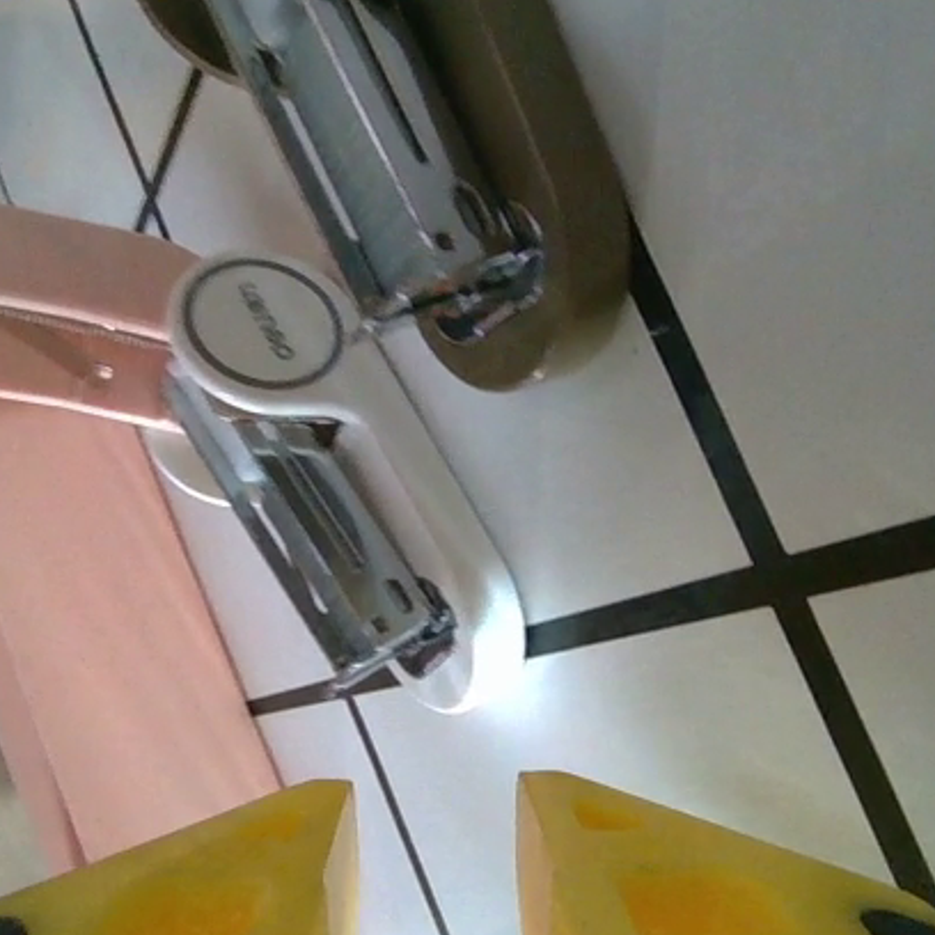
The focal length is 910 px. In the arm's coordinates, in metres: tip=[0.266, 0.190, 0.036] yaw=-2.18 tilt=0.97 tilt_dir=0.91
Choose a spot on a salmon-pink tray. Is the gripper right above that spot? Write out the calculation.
Salmon-pink tray: at (60, 619)
Spot straight below the gripper: (608, 730)
Offset right in the picture: about -0.123 m
Offset up in the picture: about -0.033 m, ignoring height (the point only appears above the landing spot because of the viewpoint)
Picture right, in the arm's axes = (cos(yaw), sin(yaw)) = (cos(-2.18), sin(-2.18)) = (-0.572, -0.820)
Picture up, in the arm's axes = (-sin(yaw), cos(yaw)) = (0.820, -0.572)
Move = offset right * picture right + offset up * picture up = -0.123 * (-0.572, -0.820) + (-0.033) * (0.820, -0.572) = (0.043, 0.120) m
New position = tip + move = (0.266, 0.190) + (0.043, 0.120) = (0.309, 0.310) m
Distance to move = sqrt(0.043^2 + 0.120^2) = 0.127 m
Lined up (within 0.02 m)? 0.127 >= 0.02, so no
